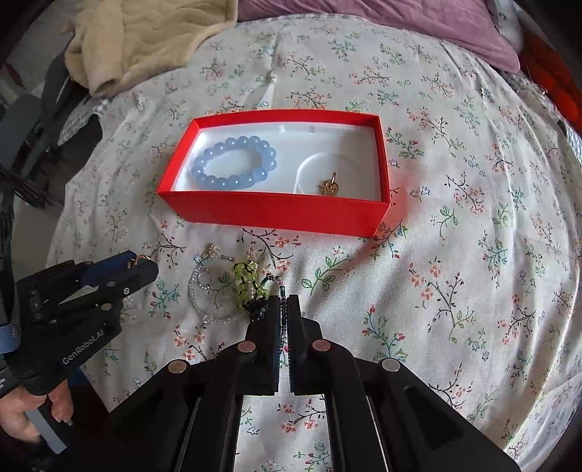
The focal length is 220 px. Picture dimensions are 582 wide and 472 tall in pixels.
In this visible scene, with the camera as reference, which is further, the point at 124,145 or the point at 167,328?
the point at 124,145

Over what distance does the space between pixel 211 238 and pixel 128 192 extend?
16.8 cm

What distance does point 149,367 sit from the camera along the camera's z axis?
167 mm

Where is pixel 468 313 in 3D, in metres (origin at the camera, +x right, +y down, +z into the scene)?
(0.164, 0.061, 0.143)

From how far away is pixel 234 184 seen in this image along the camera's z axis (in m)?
0.172

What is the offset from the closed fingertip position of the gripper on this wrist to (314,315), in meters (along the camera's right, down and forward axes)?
(0.022, 0.020, 0.043)

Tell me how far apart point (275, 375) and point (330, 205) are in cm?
11.0

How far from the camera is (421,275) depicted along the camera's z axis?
0.160 metres

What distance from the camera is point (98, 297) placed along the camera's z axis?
0.105 metres

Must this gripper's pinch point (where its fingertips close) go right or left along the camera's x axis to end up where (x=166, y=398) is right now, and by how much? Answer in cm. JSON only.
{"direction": "left", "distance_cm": 3.8}

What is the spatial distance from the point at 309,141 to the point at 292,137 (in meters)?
0.016

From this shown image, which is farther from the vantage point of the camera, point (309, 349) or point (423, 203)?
point (423, 203)

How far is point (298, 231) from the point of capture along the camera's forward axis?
194 millimetres

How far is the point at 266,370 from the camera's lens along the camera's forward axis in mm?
70

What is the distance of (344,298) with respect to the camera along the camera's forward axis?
0.171 meters

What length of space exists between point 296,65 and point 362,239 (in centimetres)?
28.6

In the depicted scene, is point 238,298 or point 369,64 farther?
point 369,64

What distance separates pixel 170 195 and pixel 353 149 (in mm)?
159

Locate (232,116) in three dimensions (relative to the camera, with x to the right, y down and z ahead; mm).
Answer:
(-51, -126, 188)

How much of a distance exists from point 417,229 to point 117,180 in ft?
1.336

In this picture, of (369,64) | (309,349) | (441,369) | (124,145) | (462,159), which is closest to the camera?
(309,349)

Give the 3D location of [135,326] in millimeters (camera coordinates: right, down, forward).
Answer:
(-153, 83, 182)

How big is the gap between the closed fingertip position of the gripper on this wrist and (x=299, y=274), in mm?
56

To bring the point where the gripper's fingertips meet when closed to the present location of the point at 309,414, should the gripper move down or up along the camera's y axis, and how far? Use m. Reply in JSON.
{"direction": "down", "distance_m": 0.099}

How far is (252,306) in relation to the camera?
17.4 centimetres

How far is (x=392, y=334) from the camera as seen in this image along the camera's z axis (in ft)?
0.504

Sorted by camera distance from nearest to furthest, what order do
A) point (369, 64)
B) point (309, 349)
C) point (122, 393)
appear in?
1. point (309, 349)
2. point (122, 393)
3. point (369, 64)
